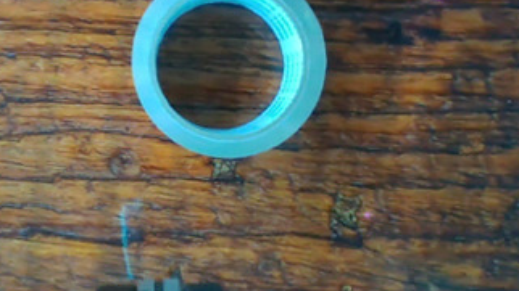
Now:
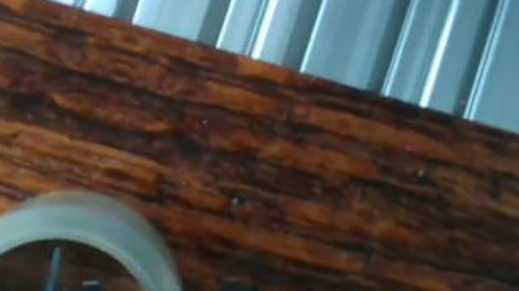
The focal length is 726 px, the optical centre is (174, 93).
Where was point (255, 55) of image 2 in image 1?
out of view
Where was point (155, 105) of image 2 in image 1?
out of view
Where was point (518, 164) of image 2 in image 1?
out of view
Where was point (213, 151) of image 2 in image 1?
out of view
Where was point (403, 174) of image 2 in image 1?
out of view
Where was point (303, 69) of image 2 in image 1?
out of view
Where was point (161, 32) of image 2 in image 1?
out of view
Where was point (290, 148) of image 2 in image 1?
out of view
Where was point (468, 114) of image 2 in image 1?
out of view
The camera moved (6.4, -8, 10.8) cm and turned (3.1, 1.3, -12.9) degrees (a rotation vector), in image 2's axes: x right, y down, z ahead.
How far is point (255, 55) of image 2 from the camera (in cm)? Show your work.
In image 1: out of view, so can't triangulate
Depth ≈ 33.3 cm
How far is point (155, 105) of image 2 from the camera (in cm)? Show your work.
In image 1: out of view, so can't triangulate
Depth ≈ 32.8 cm
